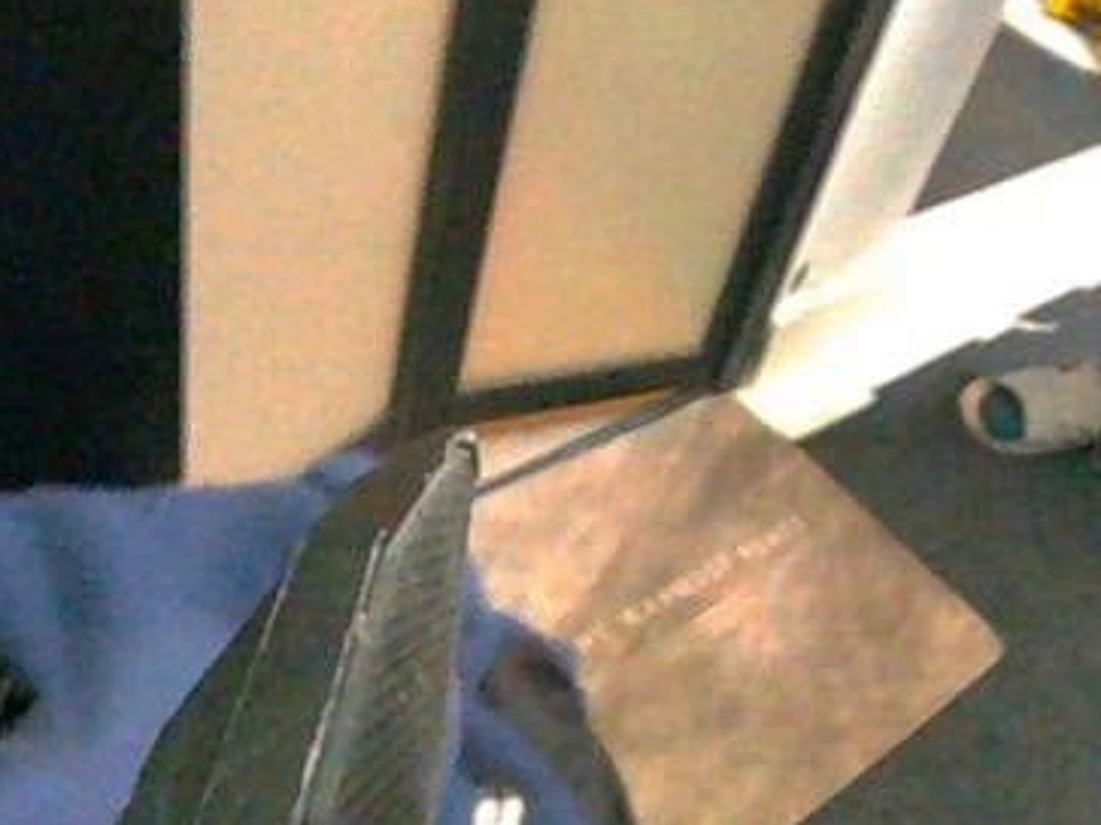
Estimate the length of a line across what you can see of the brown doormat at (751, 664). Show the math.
True span ~ 35.4 cm
Endpoints: (587, 453), (846, 786)
Span in the image = sqrt((846 - 587)**2 + (786 - 453)**2) = 422 px
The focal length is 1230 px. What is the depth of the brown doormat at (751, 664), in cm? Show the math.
Distance from the camera = focal length * true span / span in the image = 1230 * 35.4 / 422 = 103.2 cm
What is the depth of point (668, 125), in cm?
95.3
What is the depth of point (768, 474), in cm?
113.5
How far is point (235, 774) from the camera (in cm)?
7.0
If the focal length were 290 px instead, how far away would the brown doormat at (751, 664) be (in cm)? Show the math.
Distance from the camera = focal length * true span / span in the image = 290 * 35.4 / 422 = 24.3 cm
